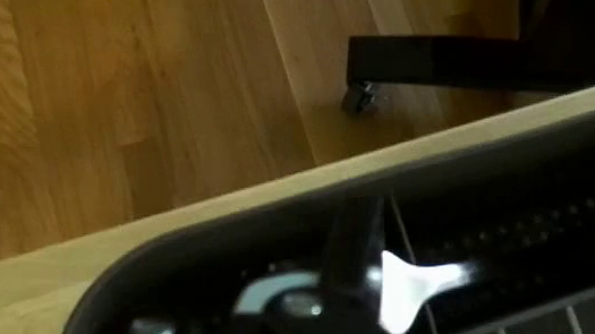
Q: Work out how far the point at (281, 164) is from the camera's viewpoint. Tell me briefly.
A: Looking through the camera, the point at (281, 164) is about 4.5 ft away.
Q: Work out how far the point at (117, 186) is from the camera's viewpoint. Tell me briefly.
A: Looking through the camera, the point at (117, 186) is about 4.5 ft away.
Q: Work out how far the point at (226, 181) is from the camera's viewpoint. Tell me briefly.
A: Looking through the camera, the point at (226, 181) is about 4.5 ft away.
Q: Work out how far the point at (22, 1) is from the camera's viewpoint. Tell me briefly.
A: Looking through the camera, the point at (22, 1) is about 4.9 ft away.
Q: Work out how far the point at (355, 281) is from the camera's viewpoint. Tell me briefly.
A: Looking through the camera, the point at (355, 281) is about 0.4 ft away.
